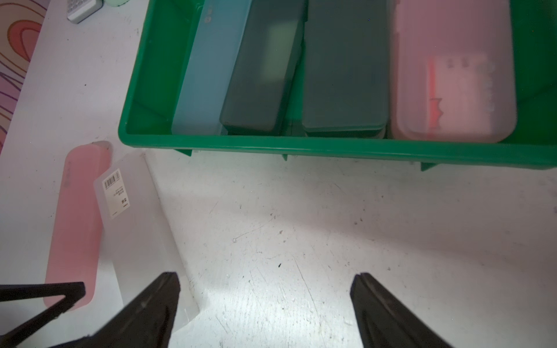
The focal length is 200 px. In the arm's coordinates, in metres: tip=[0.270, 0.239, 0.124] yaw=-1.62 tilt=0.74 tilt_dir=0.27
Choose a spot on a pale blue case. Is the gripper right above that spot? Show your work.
Pale blue case: at (210, 76)
Where the gripper would land: (303, 252)
Error right in the image ≈ -0.112 m
Error up in the image ≈ 0.200 m
Image right, in the arm's axes = (cos(yaw), sin(yaw)) = (cos(-1.62), sin(-1.62)) = (-0.049, -0.999)
Image up, in the arm's axes = (-sin(yaw), cos(yaw)) = (0.999, -0.049)
Move = error right · image right + error up · image up = -0.112 · (-0.049, -0.999) + 0.200 · (0.999, -0.049) = (0.205, 0.102) m
New position = tip + move = (0.270, 0.239) + (0.205, 0.102) = (0.475, 0.341) m
Length of the move = √(0.205² + 0.102²) = 0.229 m
Lined up (within 0.02 m)? 0.229 ≥ 0.02, so no
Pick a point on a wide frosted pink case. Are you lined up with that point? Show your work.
Wide frosted pink case: at (452, 76)
Where the gripper would land: (303, 252)
Error right in the image ≈ 0.127 m
Error up in the image ≈ 0.135 m
Image right, in the arm's axes = (cos(yaw), sin(yaw)) = (cos(-1.62), sin(-1.62)) = (-0.049, -0.999)
Image up, in the arm's axes = (-sin(yaw), cos(yaw)) = (0.999, -0.049)
Move = error right · image right + error up · image up = 0.127 · (-0.049, -0.999) + 0.135 · (0.999, -0.049) = (0.129, -0.133) m
New position = tip + move = (0.270, 0.239) + (0.129, -0.133) = (0.399, 0.106) m
Length of the move = √(0.129² + (-0.133)²) = 0.185 m
Lined up (within 0.02 m)? 0.185 ≥ 0.02, so no
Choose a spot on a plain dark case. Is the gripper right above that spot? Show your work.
Plain dark case: at (343, 66)
Where the gripper would land: (303, 252)
Error right in the image ≈ 0.047 m
Error up in the image ≈ 0.160 m
Image right, in the arm's axes = (cos(yaw), sin(yaw)) = (cos(-1.62), sin(-1.62)) = (-0.049, -0.999)
Image up, in the arm's axes = (-sin(yaw), cos(yaw)) = (0.999, -0.049)
Move = error right · image right + error up · image up = 0.047 · (-0.049, -0.999) + 0.160 · (0.999, -0.049) = (0.158, -0.055) m
New position = tip + move = (0.270, 0.239) + (0.158, -0.055) = (0.428, 0.184) m
Length of the move = √(0.158² + (-0.055)²) = 0.167 m
Lined up (within 0.02 m)? 0.167 ≥ 0.02, so no
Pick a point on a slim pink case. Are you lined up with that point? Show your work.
Slim pink case: at (78, 222)
Where the gripper would land: (303, 252)
Error right in the image ≈ -0.318 m
Error up in the image ≈ 0.024 m
Image right, in the arm's axes = (cos(yaw), sin(yaw)) = (cos(-1.62), sin(-1.62)) = (-0.049, -0.999)
Image up, in the arm's axes = (-sin(yaw), cos(yaw)) = (0.999, -0.049)
Move = error right · image right + error up · image up = -0.318 · (-0.049, -0.999) + 0.024 · (0.999, -0.049) = (0.040, 0.317) m
New position = tip + move = (0.270, 0.239) + (0.040, 0.317) = (0.310, 0.556) m
Length of the move = √(0.040² + 0.317²) = 0.320 m
Lined up (within 0.02 m)? 0.320 ≥ 0.02, so no
